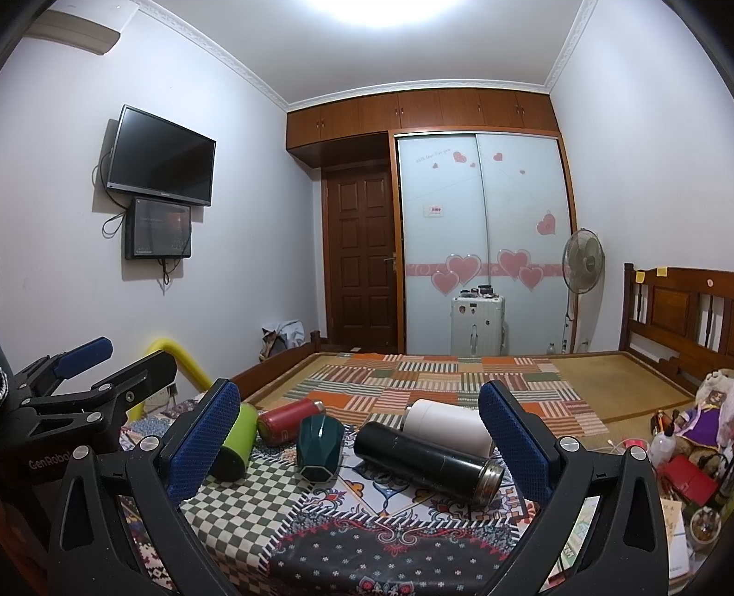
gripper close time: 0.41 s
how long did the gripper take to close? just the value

0.41 s

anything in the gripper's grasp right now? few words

nothing, jaws are empty

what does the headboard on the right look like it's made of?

wood

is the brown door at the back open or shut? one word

shut

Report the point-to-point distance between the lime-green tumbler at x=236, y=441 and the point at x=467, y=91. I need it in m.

~2.85 m

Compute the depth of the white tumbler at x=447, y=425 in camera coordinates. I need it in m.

~0.36 m

